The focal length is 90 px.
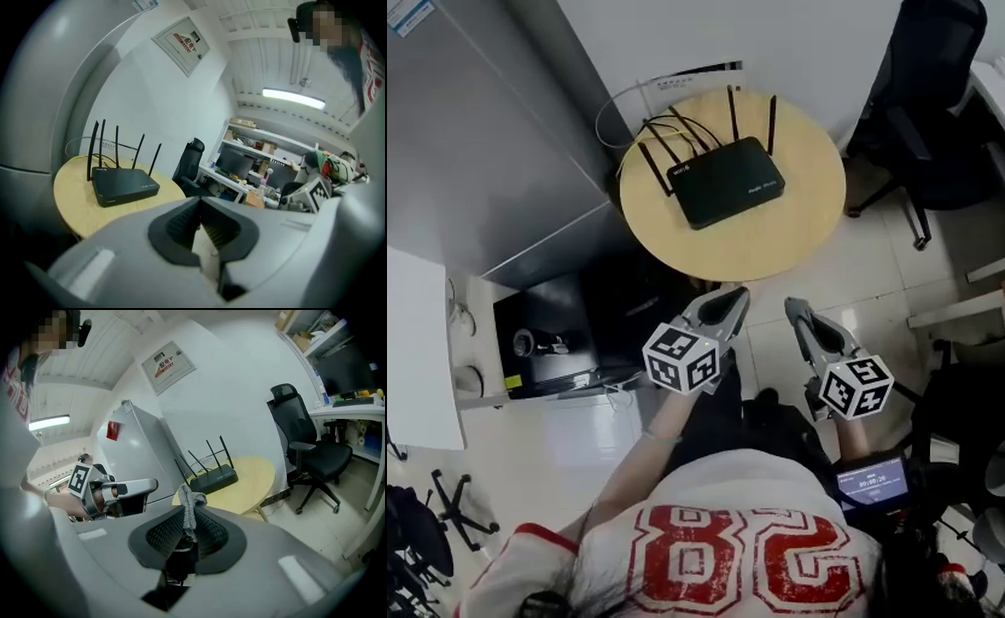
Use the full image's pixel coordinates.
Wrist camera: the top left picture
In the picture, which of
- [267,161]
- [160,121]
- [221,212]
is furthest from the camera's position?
[267,161]

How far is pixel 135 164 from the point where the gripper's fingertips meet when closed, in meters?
0.431

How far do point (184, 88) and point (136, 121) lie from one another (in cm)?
51.4

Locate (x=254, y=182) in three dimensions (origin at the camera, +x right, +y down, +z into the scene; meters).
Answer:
(1.245, 0.632, 1.653)

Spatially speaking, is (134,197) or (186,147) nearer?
(134,197)

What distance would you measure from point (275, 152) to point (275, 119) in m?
0.975

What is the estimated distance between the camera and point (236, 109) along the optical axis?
7.662ft

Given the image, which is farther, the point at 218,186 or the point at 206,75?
the point at 218,186

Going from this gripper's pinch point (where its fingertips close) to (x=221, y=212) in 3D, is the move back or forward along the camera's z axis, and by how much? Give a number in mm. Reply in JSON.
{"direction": "back", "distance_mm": 43}

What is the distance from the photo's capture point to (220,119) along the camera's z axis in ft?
6.122

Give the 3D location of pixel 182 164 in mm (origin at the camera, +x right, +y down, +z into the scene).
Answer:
(-156, 152, 1132)

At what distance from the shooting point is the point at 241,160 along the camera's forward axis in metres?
1.467

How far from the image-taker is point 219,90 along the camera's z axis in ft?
4.892

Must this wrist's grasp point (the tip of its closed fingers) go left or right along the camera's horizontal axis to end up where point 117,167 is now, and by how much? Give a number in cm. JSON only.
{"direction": "left", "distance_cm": 35.2}

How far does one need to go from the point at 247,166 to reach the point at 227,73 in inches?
75.87

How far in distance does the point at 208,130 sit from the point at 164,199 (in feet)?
4.891

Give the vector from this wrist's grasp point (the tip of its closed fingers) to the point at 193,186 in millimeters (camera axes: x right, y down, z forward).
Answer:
(-22, 274, 721)

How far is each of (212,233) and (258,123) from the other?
3.068 metres

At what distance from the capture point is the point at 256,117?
2.184m

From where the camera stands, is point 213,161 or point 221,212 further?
point 213,161

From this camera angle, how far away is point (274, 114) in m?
1.918

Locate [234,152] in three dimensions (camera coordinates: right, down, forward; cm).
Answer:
(73.1, 0.9, 157.3)

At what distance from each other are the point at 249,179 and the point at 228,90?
79.92 inches

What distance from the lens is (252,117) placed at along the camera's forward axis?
2.233 m

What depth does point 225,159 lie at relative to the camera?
1625 mm

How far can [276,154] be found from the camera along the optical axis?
66.28 inches

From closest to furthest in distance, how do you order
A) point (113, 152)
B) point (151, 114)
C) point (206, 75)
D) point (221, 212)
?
point (221, 212) < point (113, 152) < point (151, 114) < point (206, 75)
